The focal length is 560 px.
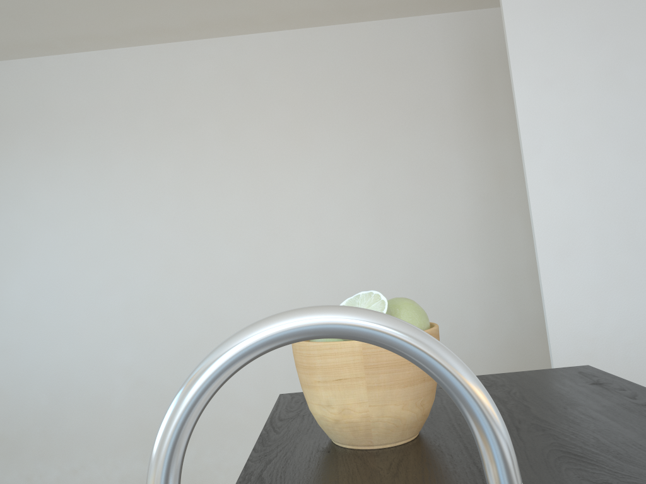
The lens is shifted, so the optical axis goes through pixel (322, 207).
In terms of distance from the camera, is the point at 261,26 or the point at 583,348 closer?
the point at 583,348

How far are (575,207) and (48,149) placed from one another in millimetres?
3018

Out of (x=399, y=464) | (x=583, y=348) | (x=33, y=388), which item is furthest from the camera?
(x=33, y=388)

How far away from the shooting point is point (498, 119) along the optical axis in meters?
3.40

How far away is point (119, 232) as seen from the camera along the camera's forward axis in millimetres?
3399

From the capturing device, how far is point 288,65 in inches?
137

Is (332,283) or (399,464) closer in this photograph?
(399,464)

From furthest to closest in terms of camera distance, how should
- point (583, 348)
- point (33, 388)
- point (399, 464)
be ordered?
point (33, 388), point (583, 348), point (399, 464)

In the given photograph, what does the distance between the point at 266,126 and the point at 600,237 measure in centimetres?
207

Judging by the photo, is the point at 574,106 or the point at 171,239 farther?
the point at 171,239

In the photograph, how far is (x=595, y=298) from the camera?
1944 millimetres

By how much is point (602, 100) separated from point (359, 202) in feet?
5.27

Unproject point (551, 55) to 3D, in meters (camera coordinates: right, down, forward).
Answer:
(0.84, -0.56, 2.05)

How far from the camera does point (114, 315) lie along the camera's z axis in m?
3.34

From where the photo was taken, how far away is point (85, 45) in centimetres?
344

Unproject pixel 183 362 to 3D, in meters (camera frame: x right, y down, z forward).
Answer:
(-0.83, 0.92, 3.30)

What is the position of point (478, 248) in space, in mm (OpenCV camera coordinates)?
(925, 249, 3320)

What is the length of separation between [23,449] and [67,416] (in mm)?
315

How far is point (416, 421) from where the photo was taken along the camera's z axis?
2.33ft

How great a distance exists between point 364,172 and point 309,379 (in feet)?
8.93

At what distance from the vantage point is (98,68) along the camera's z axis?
3.52 meters

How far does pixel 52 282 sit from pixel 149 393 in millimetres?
891

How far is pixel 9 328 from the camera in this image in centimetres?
335
